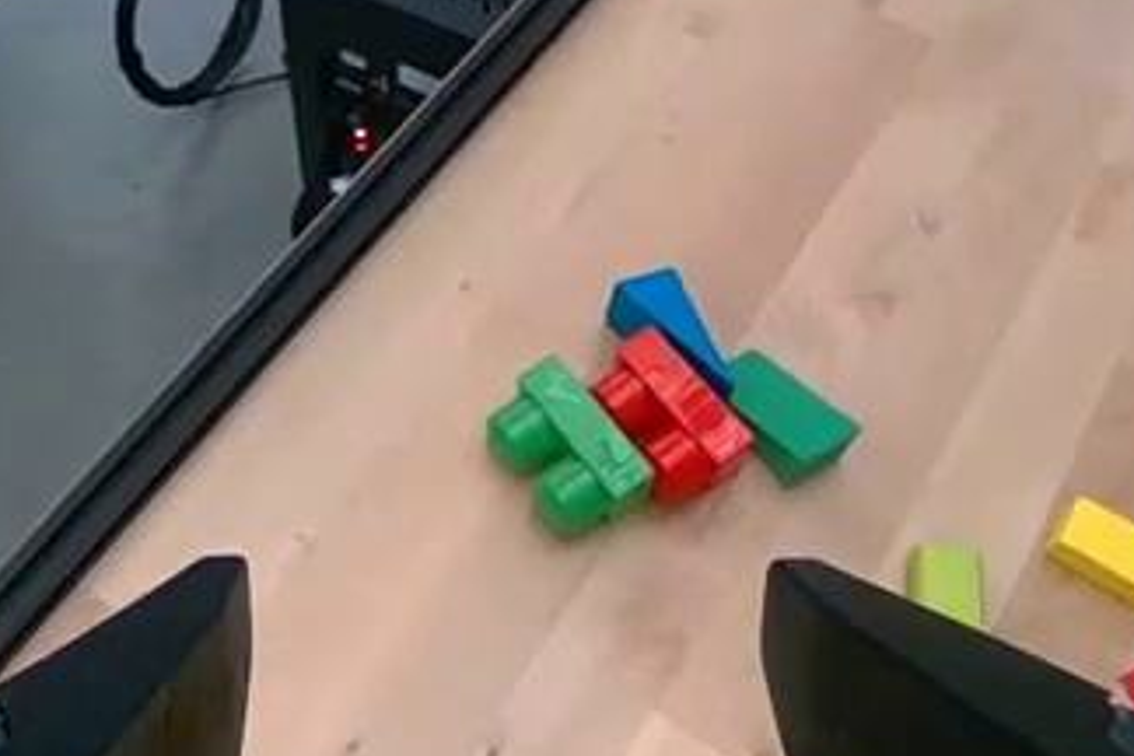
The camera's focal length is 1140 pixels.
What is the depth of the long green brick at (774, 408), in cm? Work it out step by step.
True size ≈ 5.4 cm
Endpoints: (733, 367), (829, 463)
Size in the image = √((829 − 733)² + (463 − 367)²) = 136 px
Distance from the camera = focal length × true size / size in the image = 1140 × 5.4 / 136 = 45.3 cm
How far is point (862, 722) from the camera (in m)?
0.09
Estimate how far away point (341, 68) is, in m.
1.04
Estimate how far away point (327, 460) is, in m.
0.46
